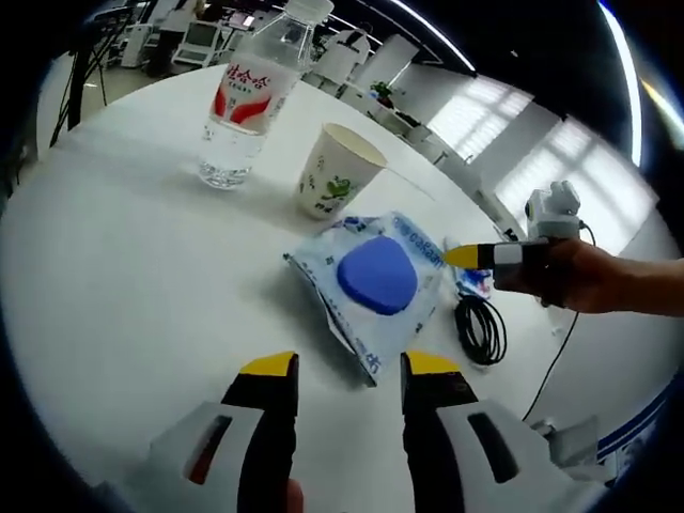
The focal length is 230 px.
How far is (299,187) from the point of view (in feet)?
0.69

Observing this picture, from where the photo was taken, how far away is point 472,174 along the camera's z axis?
1.72 metres

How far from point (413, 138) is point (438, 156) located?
0.52 meters

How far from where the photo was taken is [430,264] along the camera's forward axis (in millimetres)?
279

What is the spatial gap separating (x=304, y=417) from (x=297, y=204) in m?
0.19

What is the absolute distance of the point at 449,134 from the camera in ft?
11.36

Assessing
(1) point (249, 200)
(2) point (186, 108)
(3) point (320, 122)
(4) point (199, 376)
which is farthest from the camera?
(3) point (320, 122)

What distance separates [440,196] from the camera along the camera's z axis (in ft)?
2.31

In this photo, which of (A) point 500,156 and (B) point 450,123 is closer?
(A) point 500,156

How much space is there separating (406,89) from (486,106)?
2944mm

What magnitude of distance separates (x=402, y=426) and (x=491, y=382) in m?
0.19

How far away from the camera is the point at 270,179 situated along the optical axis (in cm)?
22.3

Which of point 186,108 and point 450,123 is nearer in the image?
point 186,108

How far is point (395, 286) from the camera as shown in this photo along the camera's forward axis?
8.43 inches

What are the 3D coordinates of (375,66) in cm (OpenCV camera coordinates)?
(66.1, -477.8, 421.6)

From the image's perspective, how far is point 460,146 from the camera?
3195 millimetres

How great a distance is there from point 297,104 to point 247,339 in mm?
561

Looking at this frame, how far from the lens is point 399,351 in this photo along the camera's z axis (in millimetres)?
174

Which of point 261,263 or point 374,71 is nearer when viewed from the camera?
point 261,263

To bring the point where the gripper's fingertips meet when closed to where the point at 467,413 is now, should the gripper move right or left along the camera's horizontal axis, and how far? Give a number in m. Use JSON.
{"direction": "right", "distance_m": 0.041}

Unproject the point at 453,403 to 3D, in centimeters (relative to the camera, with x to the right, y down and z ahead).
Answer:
(3.8, 5.3, 6.2)

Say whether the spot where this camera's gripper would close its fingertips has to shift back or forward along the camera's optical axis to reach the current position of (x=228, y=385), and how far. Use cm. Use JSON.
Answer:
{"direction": "back", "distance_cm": 3.0}

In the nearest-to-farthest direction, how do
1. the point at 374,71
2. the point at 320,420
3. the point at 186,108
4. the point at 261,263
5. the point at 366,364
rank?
1. the point at 320,420
2. the point at 366,364
3. the point at 261,263
4. the point at 186,108
5. the point at 374,71

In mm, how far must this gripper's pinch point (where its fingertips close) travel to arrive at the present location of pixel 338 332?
14

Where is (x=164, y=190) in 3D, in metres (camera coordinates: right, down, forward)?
(-0.151, -0.053, 0.132)

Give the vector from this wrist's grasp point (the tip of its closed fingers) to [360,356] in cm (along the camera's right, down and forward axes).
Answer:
(1.0, 1.5, 1.3)

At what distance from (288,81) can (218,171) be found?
0.09m
